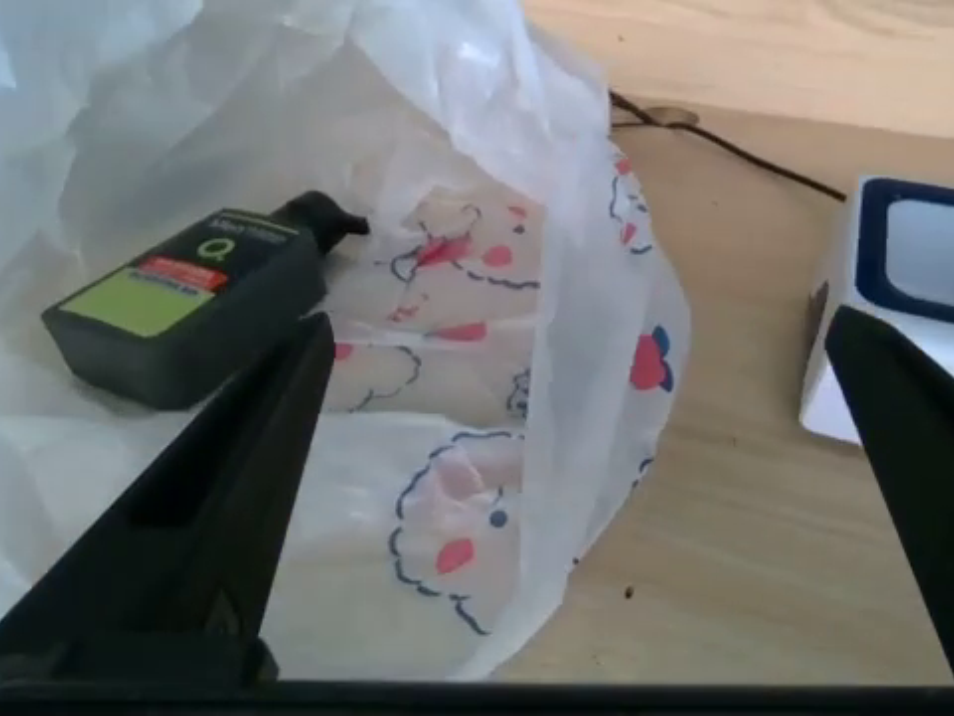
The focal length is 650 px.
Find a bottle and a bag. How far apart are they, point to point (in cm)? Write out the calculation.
Bottle: pixel (189, 311), depth ≈ 26.4 cm
Bag: pixel (124, 116), depth ≈ 25.7 cm
Gap in the image plane ≈ 8.1 cm
Depth gap = 26.4 - 25.7 = 0.7 cm
Distance = sqrt(gap in the image plane^2 + depth gap^2) = sqrt(8.1^2 + 0.7^2) = 8.1 cm
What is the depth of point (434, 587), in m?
0.211
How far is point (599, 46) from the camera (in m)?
0.526
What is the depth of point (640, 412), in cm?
24.5
